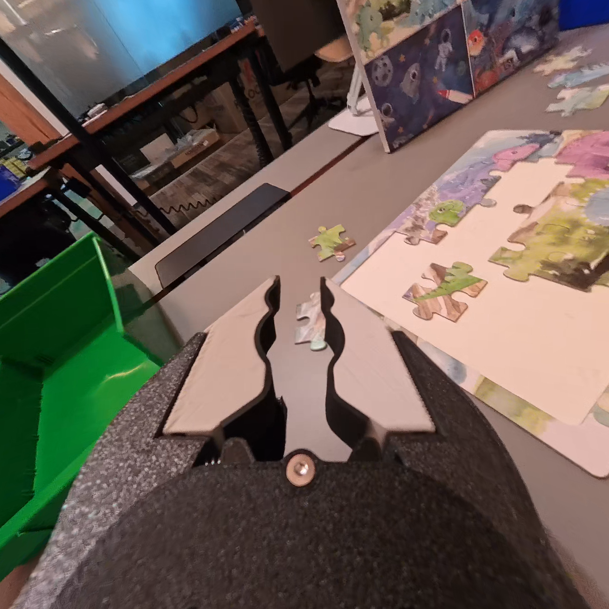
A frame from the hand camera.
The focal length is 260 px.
Which object lies further away from the lens, the spot at pixel <293, 215> or the spot at pixel <186, 362>?
Answer:
The spot at pixel <293, 215> is the farther one.
The spot at pixel <599, 596> and the spot at pixel <542, 60>: which of them is farther from the lens?
Answer:
The spot at pixel <542, 60> is farther.
Find the real distance, not the image one, between the spot at pixel <417, 58> and the spot at pixel <265, 81>.
Answer:
Roughly 68.9 inches in a straight line.
